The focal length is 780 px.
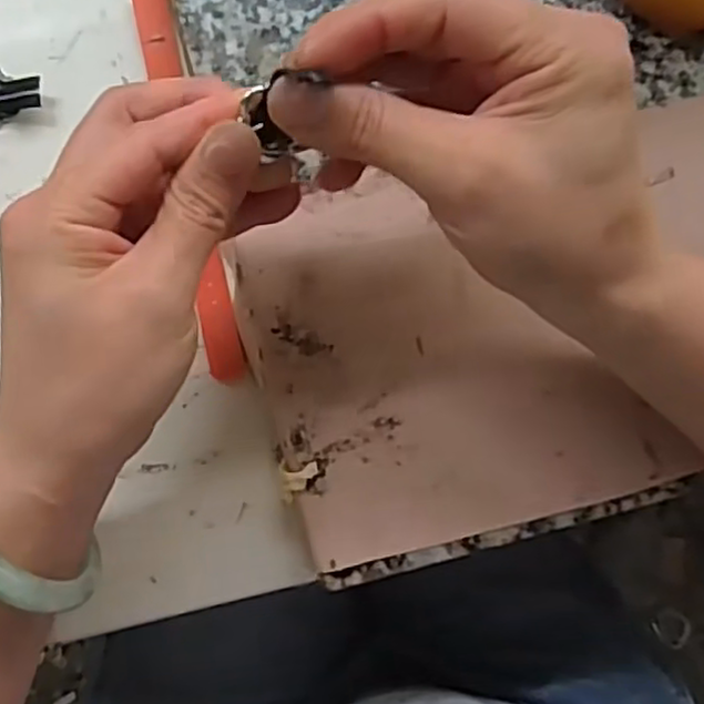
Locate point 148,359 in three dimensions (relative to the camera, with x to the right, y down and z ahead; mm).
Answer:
(-58, 2, 213)

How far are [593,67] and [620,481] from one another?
0.570ft

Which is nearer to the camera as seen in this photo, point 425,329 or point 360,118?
point 360,118

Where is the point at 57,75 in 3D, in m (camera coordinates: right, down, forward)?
(-0.129, -0.121, 0.315)

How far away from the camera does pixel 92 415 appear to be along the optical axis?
0.689 feet

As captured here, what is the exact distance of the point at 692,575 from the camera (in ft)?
3.63

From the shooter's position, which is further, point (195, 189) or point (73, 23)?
point (73, 23)

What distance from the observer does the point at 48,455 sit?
0.21 meters

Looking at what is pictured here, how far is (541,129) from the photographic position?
0.21 m

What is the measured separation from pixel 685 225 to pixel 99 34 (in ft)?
0.85

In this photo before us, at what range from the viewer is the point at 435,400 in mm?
313

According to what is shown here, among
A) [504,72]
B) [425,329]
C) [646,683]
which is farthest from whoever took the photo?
[646,683]

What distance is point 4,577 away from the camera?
0.733ft

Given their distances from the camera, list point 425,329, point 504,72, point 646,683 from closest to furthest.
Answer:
point 504,72 → point 425,329 → point 646,683

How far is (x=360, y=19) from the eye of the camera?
205mm

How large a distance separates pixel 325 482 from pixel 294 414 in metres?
0.03

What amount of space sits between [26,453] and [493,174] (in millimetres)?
151

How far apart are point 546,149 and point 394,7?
5.5cm

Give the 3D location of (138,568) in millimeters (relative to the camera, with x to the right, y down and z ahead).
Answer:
(-88, 87, 313)

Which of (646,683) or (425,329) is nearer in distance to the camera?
(425,329)

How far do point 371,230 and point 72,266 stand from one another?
136mm

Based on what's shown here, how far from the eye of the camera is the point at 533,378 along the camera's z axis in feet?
1.04

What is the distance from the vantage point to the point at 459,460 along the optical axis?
12.36 inches
